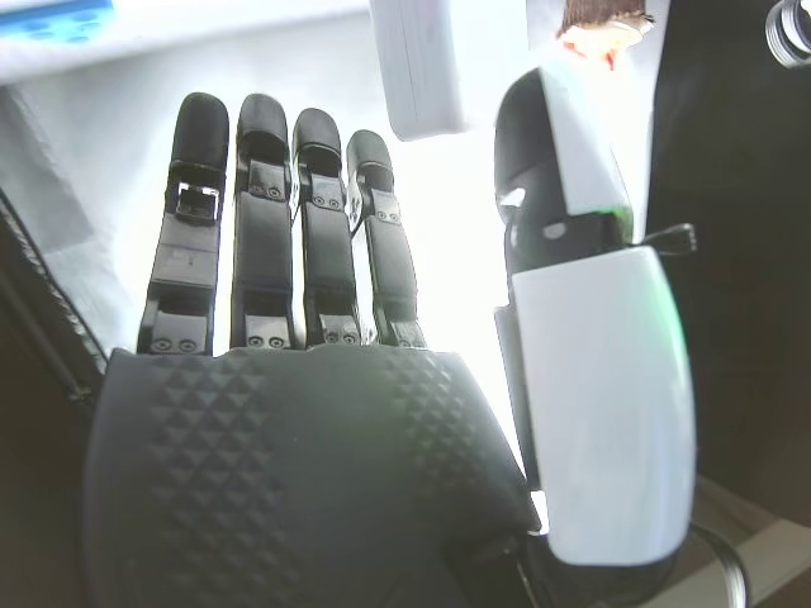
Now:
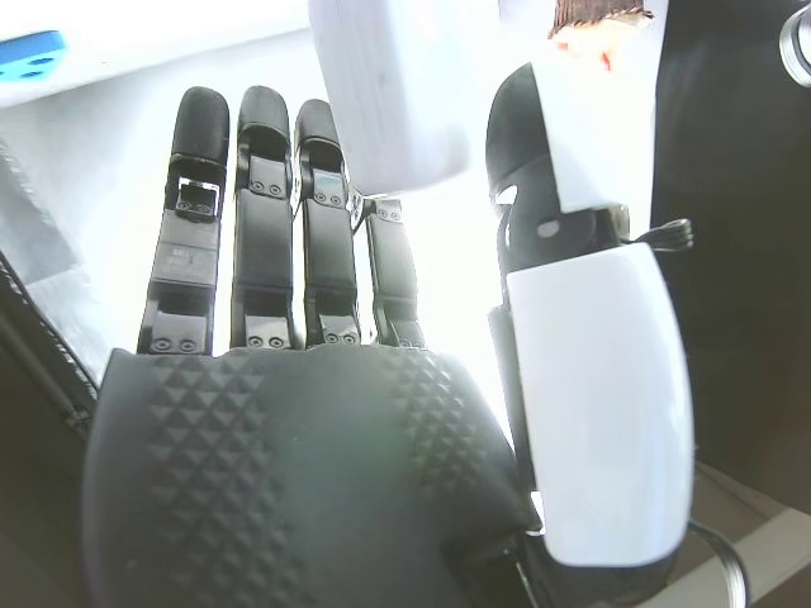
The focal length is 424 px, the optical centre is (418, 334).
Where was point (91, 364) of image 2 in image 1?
[101, 336]
